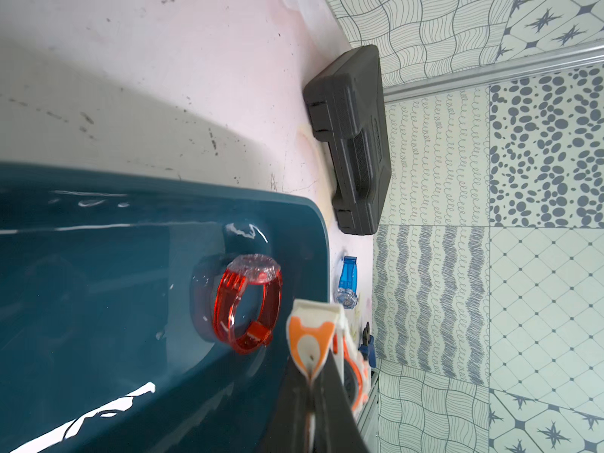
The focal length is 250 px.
[request] camera to the surface at (399, 374) distance pls
[reply] approximately 68.7 cm
[request] how far is it the surface at (204, 59) to the surface at (399, 374)
[reply] approximately 77.7 cm
[request] How distant is the surface at (516, 314) from the surface at (198, 40)?
[reply] approximately 72.9 cm
[request] Estimate how far from the lens the surface at (93, 259) is.
[reply] approximately 12.9 cm
